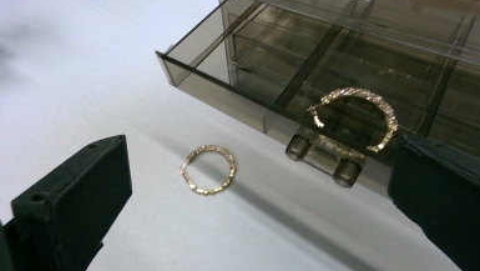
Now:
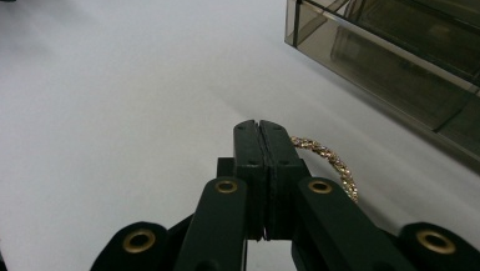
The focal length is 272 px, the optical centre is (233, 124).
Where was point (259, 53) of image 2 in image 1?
[175, 91]
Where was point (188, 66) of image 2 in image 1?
[116, 110]
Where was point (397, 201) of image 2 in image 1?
[280, 191]
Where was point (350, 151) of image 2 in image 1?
[246, 159]
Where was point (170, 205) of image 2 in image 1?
hidden
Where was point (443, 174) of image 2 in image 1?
hidden
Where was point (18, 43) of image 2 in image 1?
out of view
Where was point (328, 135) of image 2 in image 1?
[229, 149]
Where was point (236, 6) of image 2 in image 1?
[155, 55]
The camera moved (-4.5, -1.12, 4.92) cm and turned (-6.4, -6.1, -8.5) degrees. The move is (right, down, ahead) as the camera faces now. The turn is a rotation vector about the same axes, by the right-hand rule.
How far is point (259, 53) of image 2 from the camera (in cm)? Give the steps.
In image 1: (175, 91)
Lens distortion: small
Corrected for the turn = (175, 91) rotated by (6.4, 6.1, 8.5) degrees = (211, 54)
Disparity in x = 211 − 259 = -48 px
Pixels from centre = 211 − 233 = -22 px
Depth = (focal length × move right − pixels from centre × move ahead) ÷ disparity = (272 × (-4.5) − (-22) × 4.92) ÷ (-48) = (-1224 − (-108.24)) ÷ (-48) = -1115.76 ÷ (-48) = 23.2 cm
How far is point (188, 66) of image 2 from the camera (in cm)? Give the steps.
In image 1: (116, 110)
Lens distortion: small
Corrected for the turn = (116, 110) rotated by (6.4, 6.1, 8.5) degrees = (153, 66)
Disparity in x = 153 − 188 = -35 px
Pixels from centre = 153 − 233 = -80 px
Depth = (focal length × move right − pixels from centre × move ahead) ÷ disparity = (272 × (-4.5) − (-80) × 4.92) ÷ (-35) = (-1224 − (-393.6)) ÷ (-35) = -830.4 ÷ (-35) = 23.7 cm
